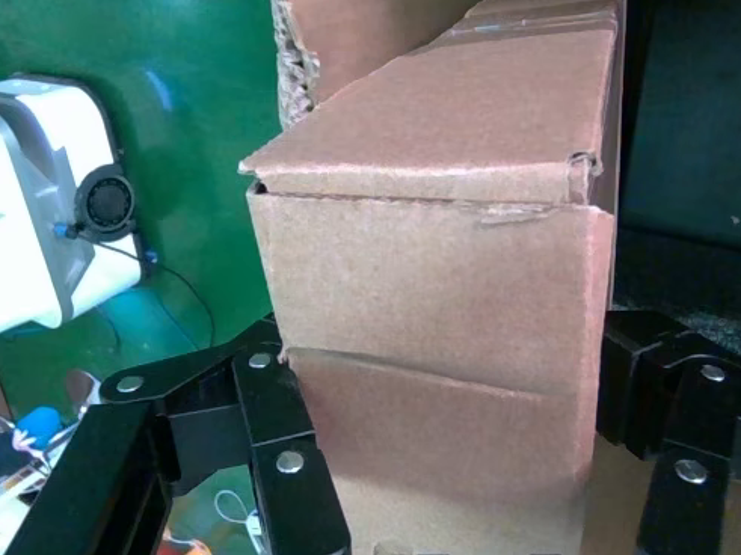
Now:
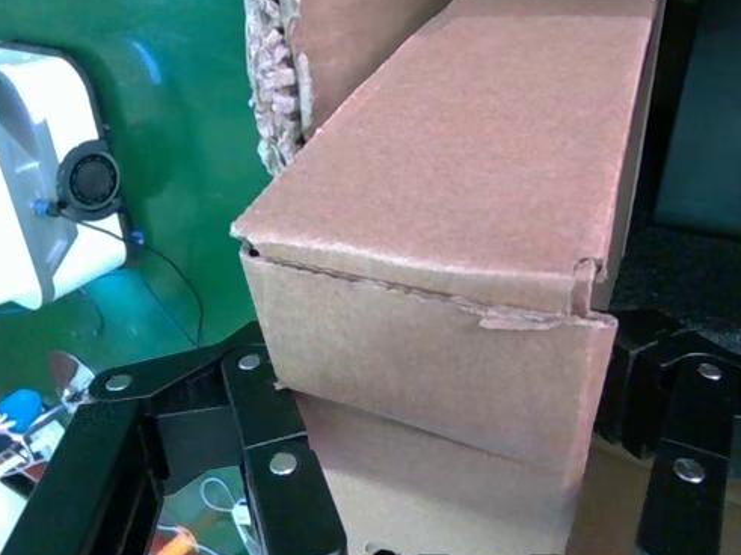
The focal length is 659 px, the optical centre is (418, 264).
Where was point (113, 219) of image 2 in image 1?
[128, 239]
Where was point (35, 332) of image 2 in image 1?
[53, 351]
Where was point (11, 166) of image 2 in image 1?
[32, 191]
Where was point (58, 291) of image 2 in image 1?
[76, 310]
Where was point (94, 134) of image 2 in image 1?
[109, 159]
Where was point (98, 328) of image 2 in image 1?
[114, 345]
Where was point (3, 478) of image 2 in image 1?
[22, 495]
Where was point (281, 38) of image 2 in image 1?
[301, 90]
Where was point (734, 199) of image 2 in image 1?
[688, 206]
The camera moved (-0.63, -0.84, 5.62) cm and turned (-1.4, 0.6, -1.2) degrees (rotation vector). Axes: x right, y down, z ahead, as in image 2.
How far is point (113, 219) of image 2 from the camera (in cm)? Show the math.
Same point in image 1: (128, 239)
Lens distortion: small
With the camera's turn undone = (128, 239) rotated by (1.4, -0.6, 1.2) degrees = (120, 217)
Shift in x = 120 − 113 = 7 px, too small to triangulate
Estimated depth ≈ 173.8 cm
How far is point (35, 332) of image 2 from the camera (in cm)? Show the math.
Same point in image 1: (53, 351)
Lens distortion: small
With the camera's turn undone = (53, 351) rotated by (1.4, -0.6, 1.2) degrees = (43, 327)
Shift in x = 43 − 35 = 8 px, too small to triangulate
Estimated depth ≈ 251.5 cm
